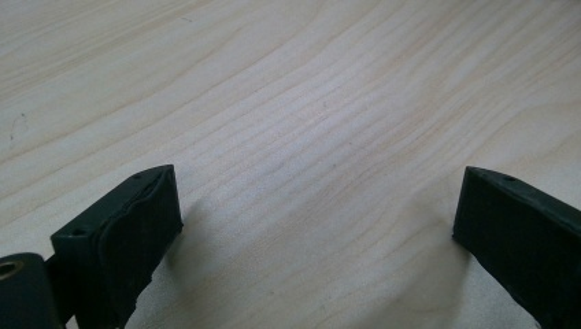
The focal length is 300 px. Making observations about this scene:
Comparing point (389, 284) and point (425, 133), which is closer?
point (389, 284)

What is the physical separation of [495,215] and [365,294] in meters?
0.041

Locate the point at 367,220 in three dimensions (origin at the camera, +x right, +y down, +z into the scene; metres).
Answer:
(0.026, 0.018, 0.098)

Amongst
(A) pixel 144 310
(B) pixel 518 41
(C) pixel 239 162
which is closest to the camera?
(A) pixel 144 310

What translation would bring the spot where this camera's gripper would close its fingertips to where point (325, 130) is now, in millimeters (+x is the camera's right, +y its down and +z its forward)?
(4, -20, 1)

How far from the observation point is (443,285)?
0.292 feet

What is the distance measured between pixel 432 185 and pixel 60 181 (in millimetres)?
132

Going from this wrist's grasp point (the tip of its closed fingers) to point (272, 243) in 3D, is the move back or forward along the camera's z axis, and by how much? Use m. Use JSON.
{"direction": "back", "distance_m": 0.018}

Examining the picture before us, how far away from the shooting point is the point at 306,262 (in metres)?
0.093

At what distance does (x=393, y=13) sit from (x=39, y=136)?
16.4 cm

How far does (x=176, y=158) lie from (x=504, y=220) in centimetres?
10.2

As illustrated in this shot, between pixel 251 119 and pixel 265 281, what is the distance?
6.0 cm

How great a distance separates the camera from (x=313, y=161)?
10.8cm

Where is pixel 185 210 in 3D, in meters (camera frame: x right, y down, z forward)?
(-0.035, 0.015, 0.101)

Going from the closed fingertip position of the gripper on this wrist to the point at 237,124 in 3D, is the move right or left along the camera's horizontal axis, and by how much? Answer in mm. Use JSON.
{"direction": "left", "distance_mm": 30}

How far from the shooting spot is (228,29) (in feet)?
0.460

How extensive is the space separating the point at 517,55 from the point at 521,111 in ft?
0.105

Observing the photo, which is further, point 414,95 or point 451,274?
point 414,95

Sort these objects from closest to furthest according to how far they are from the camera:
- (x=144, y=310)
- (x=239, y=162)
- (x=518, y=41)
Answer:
(x=144, y=310), (x=239, y=162), (x=518, y=41)

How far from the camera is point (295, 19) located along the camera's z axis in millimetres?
143

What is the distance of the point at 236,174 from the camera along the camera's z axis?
0.106 meters

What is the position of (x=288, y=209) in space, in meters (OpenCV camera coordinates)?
(-0.001, 0.015, 0.100)

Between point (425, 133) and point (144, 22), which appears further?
point (144, 22)

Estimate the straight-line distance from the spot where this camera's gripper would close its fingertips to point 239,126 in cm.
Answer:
3.7

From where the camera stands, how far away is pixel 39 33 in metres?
0.140

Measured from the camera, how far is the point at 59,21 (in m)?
0.144

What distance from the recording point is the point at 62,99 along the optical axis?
122 mm
